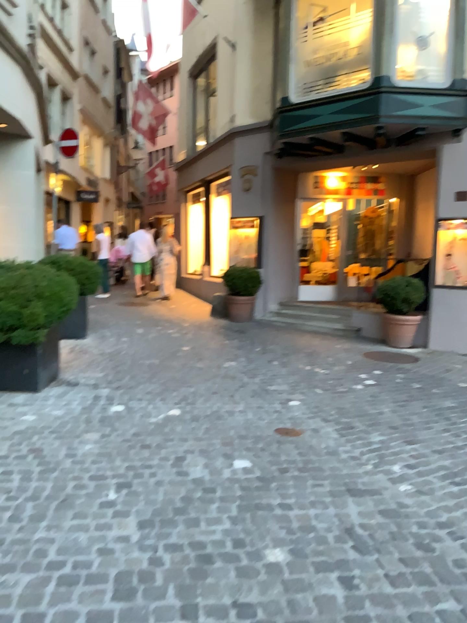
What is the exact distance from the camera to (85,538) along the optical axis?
91.5 inches

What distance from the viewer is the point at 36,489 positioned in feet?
9.03

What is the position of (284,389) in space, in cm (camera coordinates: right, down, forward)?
(50, 81, 497)

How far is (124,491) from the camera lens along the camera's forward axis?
109 inches

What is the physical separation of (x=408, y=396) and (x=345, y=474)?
2.06 metres

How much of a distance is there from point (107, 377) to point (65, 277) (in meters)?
1.02

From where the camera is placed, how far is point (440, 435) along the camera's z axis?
3.89 meters

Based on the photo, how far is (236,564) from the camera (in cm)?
218

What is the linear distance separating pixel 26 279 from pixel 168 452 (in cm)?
215

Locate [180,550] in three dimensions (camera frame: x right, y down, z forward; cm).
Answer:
(-23, 107, 226)

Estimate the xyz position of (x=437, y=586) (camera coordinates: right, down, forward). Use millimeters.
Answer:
(824, 1130, 2086)

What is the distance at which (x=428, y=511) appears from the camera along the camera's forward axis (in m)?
2.69

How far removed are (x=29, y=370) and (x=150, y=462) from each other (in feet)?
6.43

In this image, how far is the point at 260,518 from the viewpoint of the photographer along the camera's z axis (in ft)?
8.39

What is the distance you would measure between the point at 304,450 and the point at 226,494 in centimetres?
85

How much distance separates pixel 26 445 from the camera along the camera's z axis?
10.8 feet

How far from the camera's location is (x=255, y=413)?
13.8ft

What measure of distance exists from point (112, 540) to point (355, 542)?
1.10 metres
